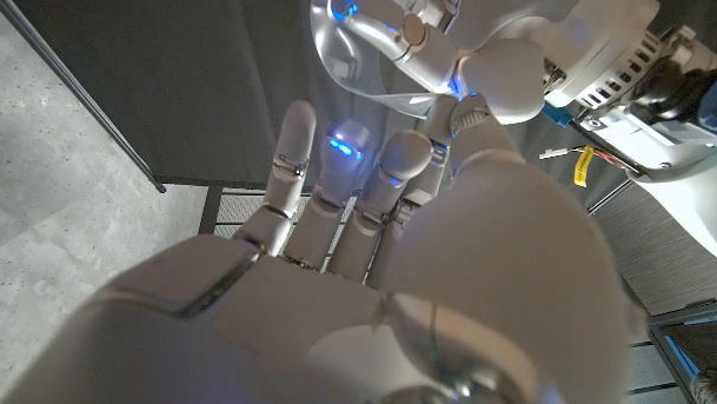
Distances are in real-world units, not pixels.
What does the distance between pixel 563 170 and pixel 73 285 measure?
54.43 inches

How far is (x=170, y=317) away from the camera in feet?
0.175

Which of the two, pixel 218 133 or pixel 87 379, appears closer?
pixel 87 379

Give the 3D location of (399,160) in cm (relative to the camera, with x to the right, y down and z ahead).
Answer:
(1.7, -1.5, 10.7)

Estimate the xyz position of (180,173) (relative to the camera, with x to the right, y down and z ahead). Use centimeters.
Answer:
(-52.9, -7.6, 79.4)

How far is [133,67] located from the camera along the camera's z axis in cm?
54.3

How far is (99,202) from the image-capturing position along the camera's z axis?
764 millimetres

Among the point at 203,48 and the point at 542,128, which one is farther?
the point at 542,128

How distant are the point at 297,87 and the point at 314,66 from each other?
0.061 metres

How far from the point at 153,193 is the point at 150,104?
1.810 feet

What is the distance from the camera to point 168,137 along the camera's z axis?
2.237 ft

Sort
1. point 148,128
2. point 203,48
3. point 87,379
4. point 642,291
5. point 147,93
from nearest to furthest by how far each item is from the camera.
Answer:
1. point 87,379
2. point 203,48
3. point 147,93
4. point 148,128
5. point 642,291

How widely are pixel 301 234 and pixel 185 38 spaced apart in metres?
0.568

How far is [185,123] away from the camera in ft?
2.132

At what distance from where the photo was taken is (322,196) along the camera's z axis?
11.3cm

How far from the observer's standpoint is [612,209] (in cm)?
158.8

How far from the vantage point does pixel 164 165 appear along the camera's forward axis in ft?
2.509
